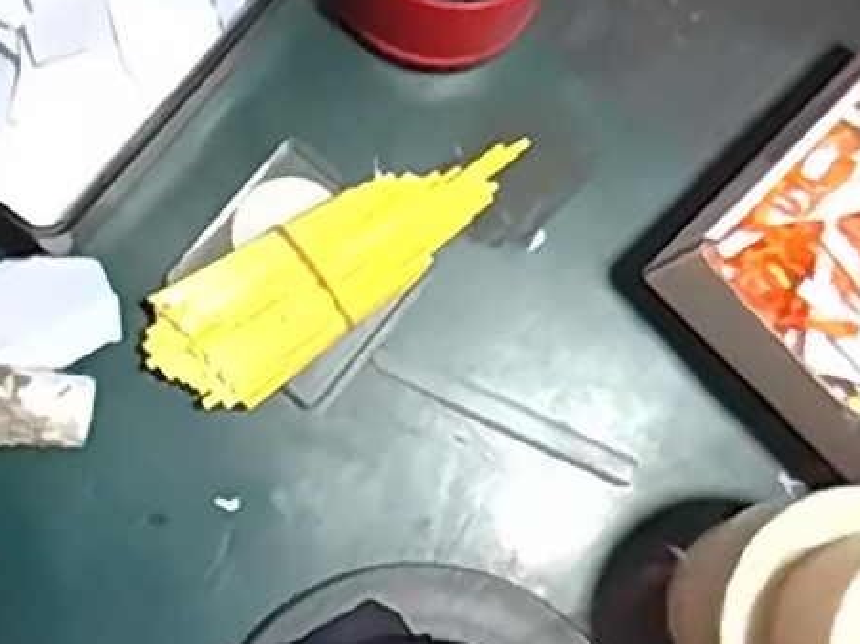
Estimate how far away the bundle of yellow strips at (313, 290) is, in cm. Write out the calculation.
Opposite edges: (143, 360), (532, 143)
Actual size ≈ 20.4 cm
Apparent size = √((532 − 143)² + (360 − 143)²) = 445 px
Focal length ≈ 1230 px
Distance = focal length × actual size ÷ apparent size = 1230 × 20.4 ÷ 445 = 56.4 cm
